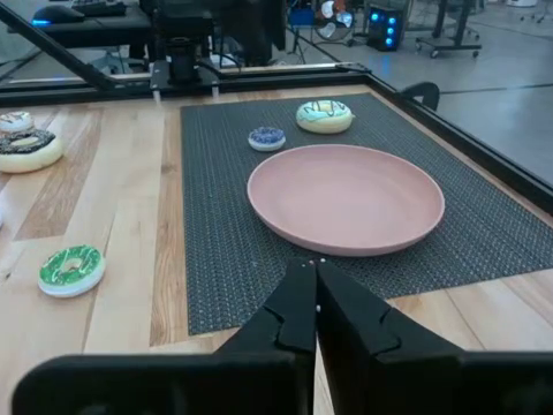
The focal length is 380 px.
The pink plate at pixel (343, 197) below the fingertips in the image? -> No
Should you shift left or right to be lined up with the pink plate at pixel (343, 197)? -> Right
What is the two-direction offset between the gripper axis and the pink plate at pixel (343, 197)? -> 2.4 in to the right, 2.9 in down
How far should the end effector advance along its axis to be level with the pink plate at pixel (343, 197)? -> 11.3 in
